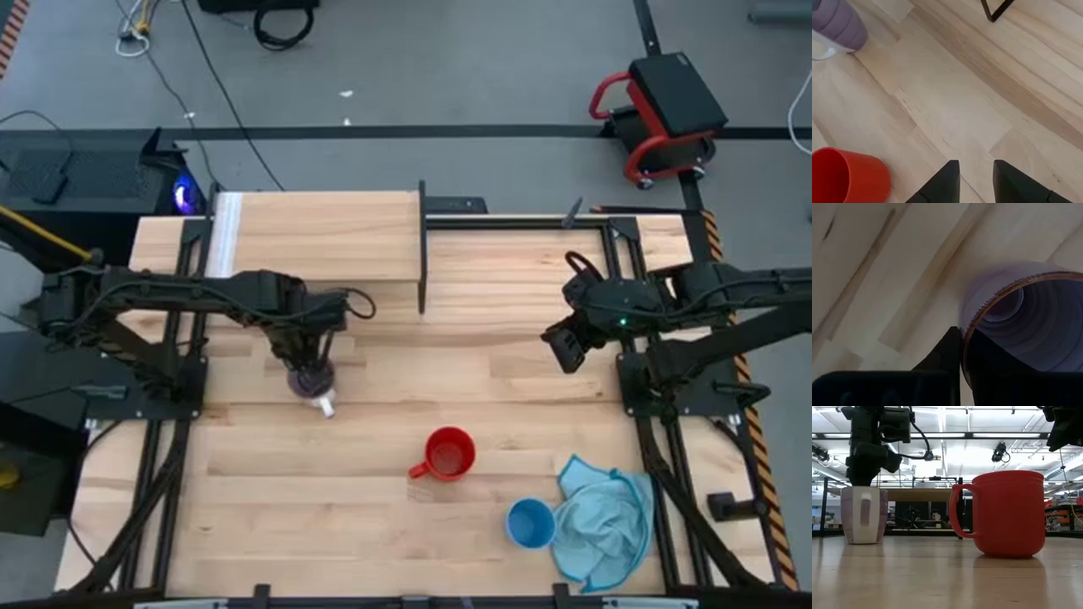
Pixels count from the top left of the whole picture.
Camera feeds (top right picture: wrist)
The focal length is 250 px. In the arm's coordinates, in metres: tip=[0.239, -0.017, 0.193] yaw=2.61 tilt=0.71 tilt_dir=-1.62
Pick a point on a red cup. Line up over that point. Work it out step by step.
Red cup: at (838, 182)
Going straight down, the gripper lands at: (1030, 183)
Offset right in the image ≈ -0.259 m
Offset up in the image ≈ 0.002 m
Image right, in the arm's axes = (cos(yaw), sin(yaw)) = (cos(2.61), sin(2.61)) = (-0.862, 0.507)
Image up, in the arm's axes = (-sin(yaw), cos(yaw)) = (-0.507, -0.862)
Move = offset right × image right + offset up × image up = -0.259 × (-0.862, 0.507) + 0.002 × (-0.507, -0.862) = (0.222, -0.133) m
New position = tip + move = (0.239, -0.017) + (0.222, -0.133) = (0.461, -0.150) m
Distance to move = √(0.222² + (-0.133)²) = 0.259 m
Lined up to begin with (within 0.02 m)? 0.259 ≥ 0.02, so no
